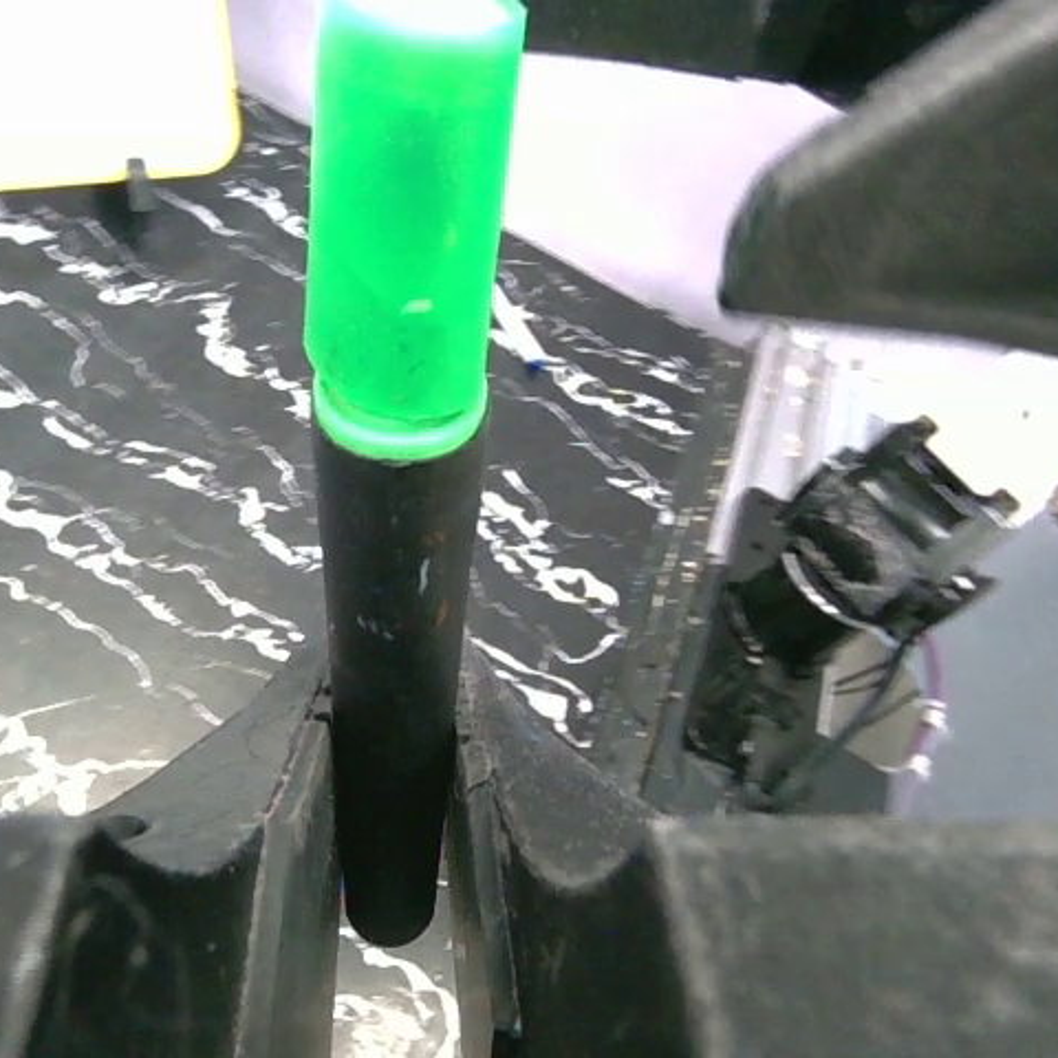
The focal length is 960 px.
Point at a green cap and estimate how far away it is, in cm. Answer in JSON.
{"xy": [422, 56], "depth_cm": 6.3}
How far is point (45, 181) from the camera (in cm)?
52.8
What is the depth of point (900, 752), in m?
0.52
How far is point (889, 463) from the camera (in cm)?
42.9
